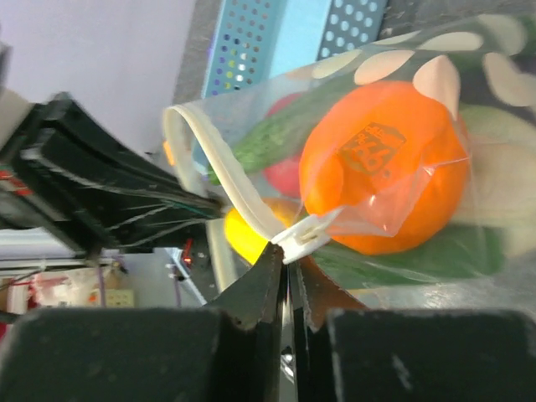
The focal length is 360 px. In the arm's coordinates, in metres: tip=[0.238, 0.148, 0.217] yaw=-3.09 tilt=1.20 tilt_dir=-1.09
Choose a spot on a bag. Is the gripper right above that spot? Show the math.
Bag: pixel (415, 159)
Going straight down, the gripper lands at: (476, 246)
Offset right in the picture: about 0.036 m (measured parallel to the ground, though from here the point appears left of the landing spot)
Offset up in the picture: about 0.036 m
Picture right, in the arm's axes = (cos(yaw), sin(yaw)) = (cos(-3.09), sin(-3.09)) = (-0.999, -0.052)
Picture up, in the arm's axes = (-sin(yaw), cos(yaw)) = (0.052, -0.999)
Move = offset right * picture right + offset up * picture up = 0.036 * (-0.999, -0.052) + 0.036 * (0.052, -0.999) = (-0.034, -0.038) m
Goal = tip + move = (0.238, 0.148) + (-0.034, -0.038) = (0.204, 0.110) m
Length of the move = sqrt((-0.034)^2 + (-0.038)^2) = 0.051 m
Lined up (within 0.02 m)? 0.051 >= 0.02, so no
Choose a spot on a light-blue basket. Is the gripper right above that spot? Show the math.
Light-blue basket: pixel (277, 35)
Going straight down, the gripper lands at: (476, 246)
Offset right in the picture: about -0.245 m
Offset up in the picture: about 0.294 m
Picture right, in the arm's axes = (cos(yaw), sin(yaw)) = (cos(-3.09), sin(-3.09)) = (-0.999, -0.052)
Picture up, in the arm's axes = (-sin(yaw), cos(yaw)) = (0.052, -0.999)
Move = offset right * picture right + offset up * picture up = -0.245 * (-0.999, -0.052) + 0.294 * (0.052, -0.999) = (0.260, -0.281) m
Goal = tip + move = (0.238, 0.148) + (0.260, -0.281) = (0.498, -0.133) m
Length of the move = sqrt(0.260^2 + (-0.281)^2) = 0.383 m
Lined up (within 0.02 m)? 0.383 >= 0.02, so no
